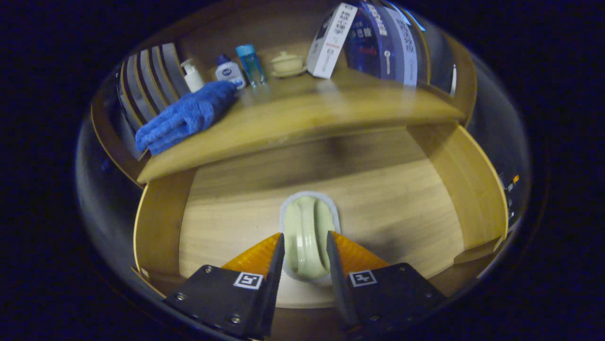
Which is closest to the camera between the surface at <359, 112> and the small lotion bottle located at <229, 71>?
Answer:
surface at <359, 112>
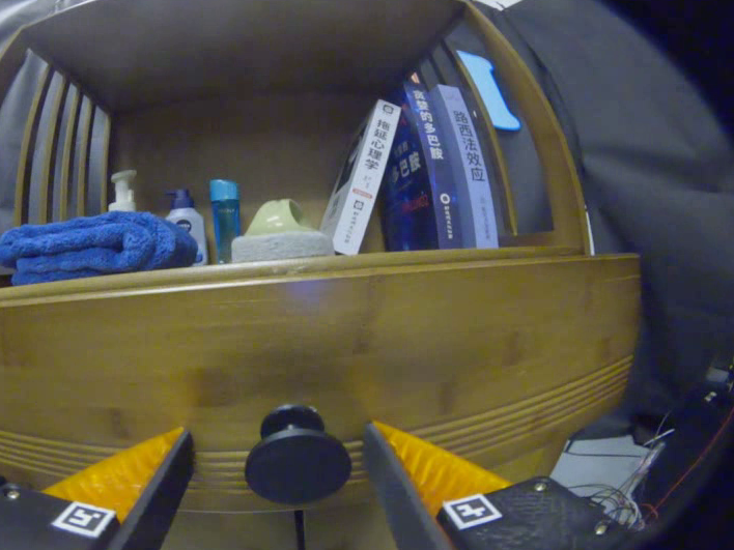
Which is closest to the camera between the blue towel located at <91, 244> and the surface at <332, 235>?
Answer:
blue towel located at <91, 244>
